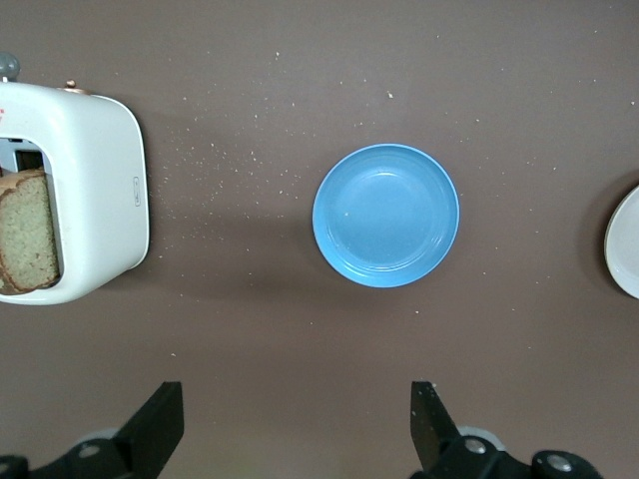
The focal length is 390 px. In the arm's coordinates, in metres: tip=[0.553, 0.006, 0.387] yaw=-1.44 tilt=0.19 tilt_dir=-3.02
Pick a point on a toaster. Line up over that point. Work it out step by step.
Toaster: pixel (76, 134)
Going straight down, the gripper lands at: (315, 215)
Error right in the picture ~ -0.229 m
Error up in the picture ~ 0.110 m
Picture right, in the arm's axes = (cos(yaw), sin(yaw)) = (cos(-1.44), sin(-1.44)) = (0.130, -0.991)
Picture up, in the arm's axes = (-sin(yaw), cos(yaw)) = (0.991, 0.130)
Move = error right * picture right + error up * picture up = -0.229 * (0.130, -0.991) + 0.110 * (0.991, 0.130) = (0.079, 0.241) m
Goal = tip + move = (0.553, 0.006) + (0.079, 0.241) = (0.632, 0.247) m
Length of the move = sqrt(0.079**2 + 0.241**2) = 0.254 m
Lined up before the move (within 0.02 m)? 0.254 >= 0.02, so no
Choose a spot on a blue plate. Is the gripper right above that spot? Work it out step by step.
Blue plate: pixel (386, 204)
Going straight down, the gripper lands at: (315, 215)
Error right in the picture ~ 0.099 m
Error up in the picture ~ 0.010 m
Picture right, in the arm's axes = (cos(yaw), sin(yaw)) = (cos(-1.44), sin(-1.44)) = (0.130, -0.991)
Picture up, in the arm's axes = (-sin(yaw), cos(yaw)) = (0.991, 0.130)
Move = error right * picture right + error up * picture up = 0.099 * (0.130, -0.991) + 0.010 * (0.991, 0.130) = (0.023, -0.097) m
Goal = tip + move = (0.553, 0.006) + (0.023, -0.097) = (0.576, -0.091) m
Length of the move = sqrt(0.023**2 + (-0.097)**2) = 0.100 m
Lined up (within 0.02 m)? 0.100 >= 0.02, so no
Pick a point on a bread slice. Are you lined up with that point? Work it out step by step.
Bread slice: pixel (27, 241)
Going straight down, the gripper lands at: (315, 215)
Error right in the picture ~ -0.262 m
Error up in the picture ~ 0.014 m (measured in the arm's xy plane; from this camera angle, the point appears below the landing spot)
Picture right, in the arm's axes = (cos(yaw), sin(yaw)) = (cos(-1.44), sin(-1.44)) = (0.130, -0.991)
Picture up, in the arm's axes = (-sin(yaw), cos(yaw)) = (0.991, 0.130)
Move = error right * picture right + error up * picture up = -0.262 * (0.130, -0.991) + 0.014 * (0.991, 0.130) = (-0.020, 0.261) m
Goal = tip + move = (0.553, 0.006) + (-0.020, 0.261) = (0.533, 0.267) m
Length of the move = sqrt((-0.020)**2 + 0.261**2) = 0.262 m
Lined up (within 0.02 m)? 0.262 >= 0.02, so no
